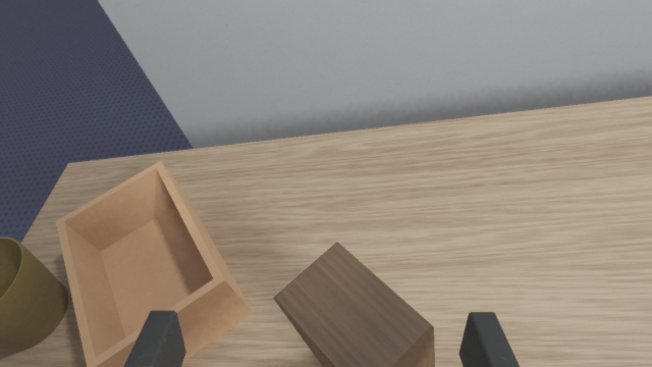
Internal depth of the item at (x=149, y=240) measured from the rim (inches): 1.8
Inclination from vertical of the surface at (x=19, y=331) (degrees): 8
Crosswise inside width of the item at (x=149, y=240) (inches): 3.0
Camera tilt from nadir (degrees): 41
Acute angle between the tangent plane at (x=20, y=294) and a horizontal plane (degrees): 84
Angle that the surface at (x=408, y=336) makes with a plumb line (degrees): 90
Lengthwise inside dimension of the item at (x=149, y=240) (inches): 4.8
